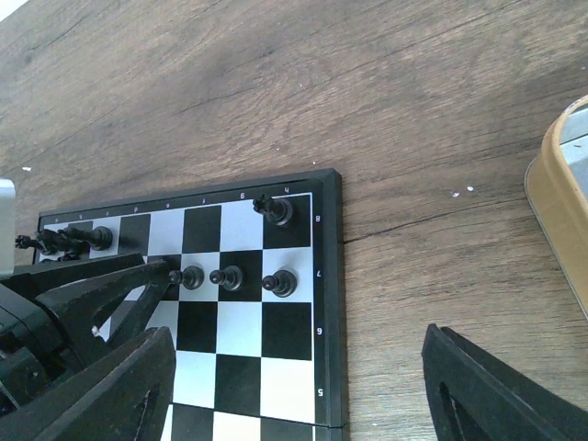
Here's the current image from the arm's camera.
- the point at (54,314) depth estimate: 0.16m.
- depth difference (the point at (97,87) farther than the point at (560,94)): 0.17m.
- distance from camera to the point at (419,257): 0.20m.
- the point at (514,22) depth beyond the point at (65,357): 0.04m.
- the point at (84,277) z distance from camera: 0.22m.
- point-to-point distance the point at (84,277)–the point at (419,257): 0.20m.
